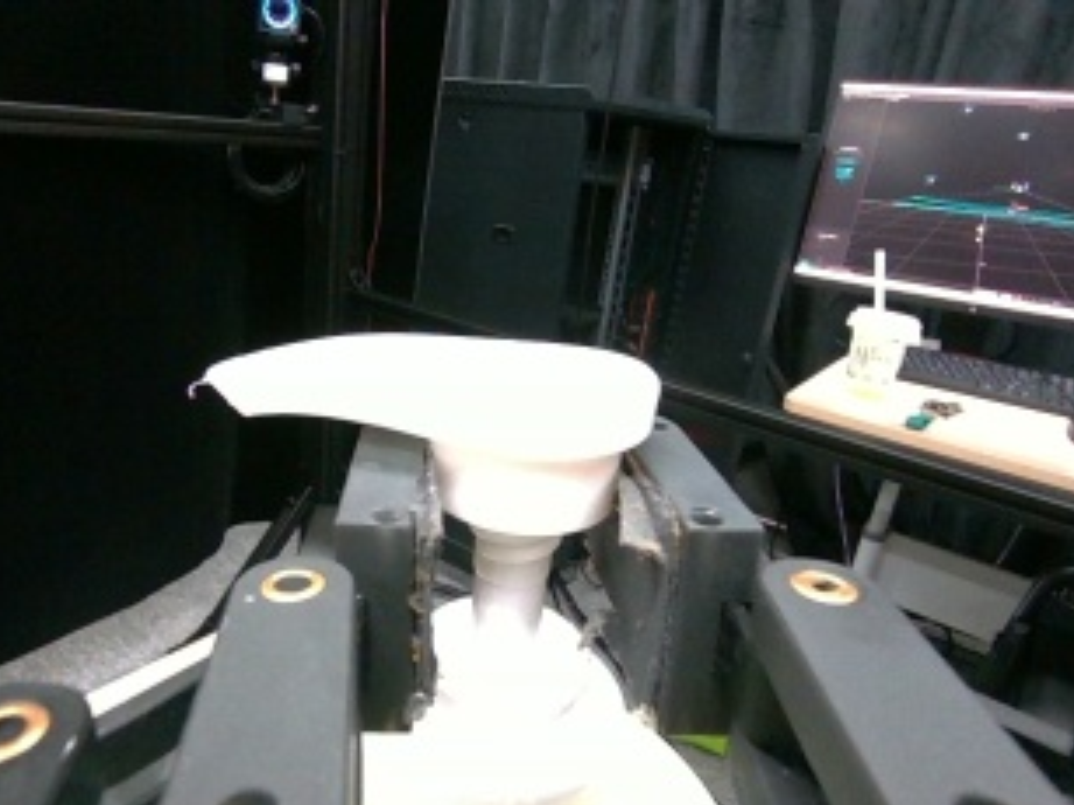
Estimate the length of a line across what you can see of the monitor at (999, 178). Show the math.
Physical size ≈ 35.1 cm
Edges: (993, 313), (1003, 93)
Size in pixels = √((1003 − 993)² + (313 − 93)²) = 220 px
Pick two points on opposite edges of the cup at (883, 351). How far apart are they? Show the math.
Physical size ≈ 12.4 cm
Edges: (883, 309), (883, 390)
Size in pixels = 390 − 309 = 81 px
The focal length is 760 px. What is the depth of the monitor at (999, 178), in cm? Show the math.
Depth = focal length × physical size ÷ size in pixels = 760 × 35.1 ÷ 220 = 121.3 cm
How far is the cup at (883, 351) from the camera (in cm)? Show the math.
Depth = focal length × physical size ÷ size in pixels = 760 × 12.4 ÷ 81 = 116.3 cm
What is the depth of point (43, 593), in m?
1.360
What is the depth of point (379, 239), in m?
1.474
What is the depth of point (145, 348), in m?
1.354
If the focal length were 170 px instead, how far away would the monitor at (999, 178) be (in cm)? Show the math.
Depth = focal length × physical size ÷ size in pixels = 170 × 35.1 ÷ 220 = 27.1 cm
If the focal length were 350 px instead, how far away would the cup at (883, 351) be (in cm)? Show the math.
Depth = focal length × physical size ÷ size in pixels = 350 × 12.4 ÷ 81 = 53.6 cm
